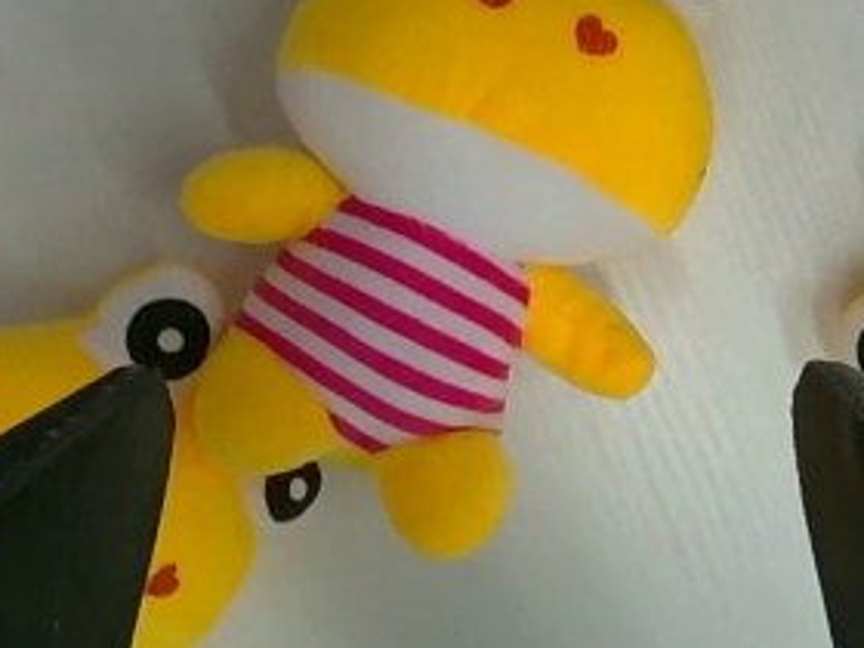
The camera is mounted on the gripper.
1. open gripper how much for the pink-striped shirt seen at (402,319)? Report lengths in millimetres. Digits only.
75
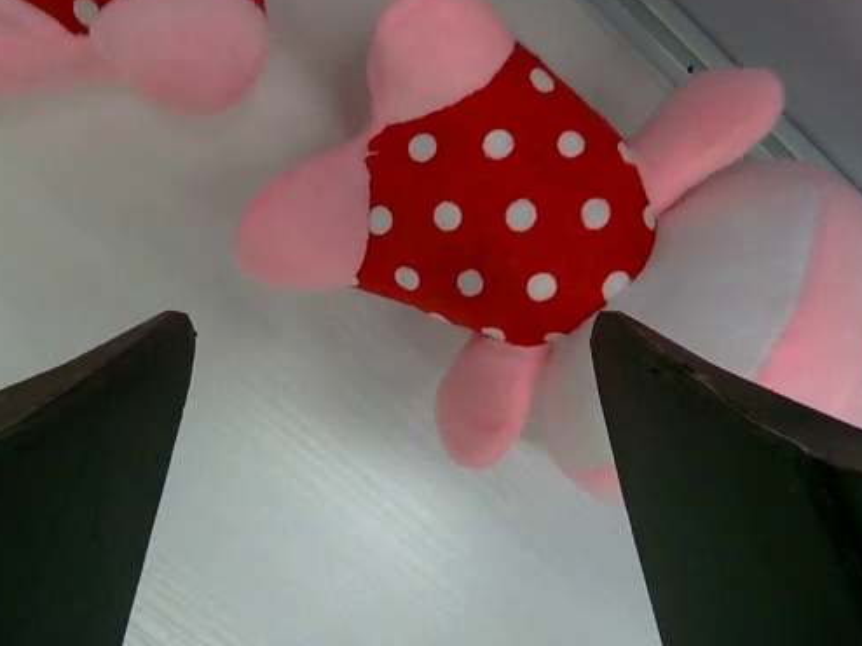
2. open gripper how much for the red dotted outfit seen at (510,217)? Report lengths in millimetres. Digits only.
77
